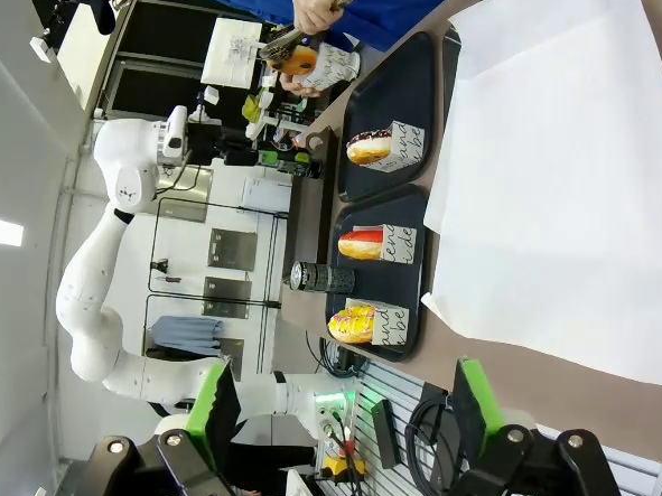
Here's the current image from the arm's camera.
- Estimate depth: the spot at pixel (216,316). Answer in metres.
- ~4.108 metres
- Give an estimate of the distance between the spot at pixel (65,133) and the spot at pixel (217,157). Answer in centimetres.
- ~356.8 centimetres
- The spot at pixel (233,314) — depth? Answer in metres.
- ~4.162 metres
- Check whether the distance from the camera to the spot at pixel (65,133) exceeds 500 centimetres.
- no
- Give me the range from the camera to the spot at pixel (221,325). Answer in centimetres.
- ~411.2 centimetres
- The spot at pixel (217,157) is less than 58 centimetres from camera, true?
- no
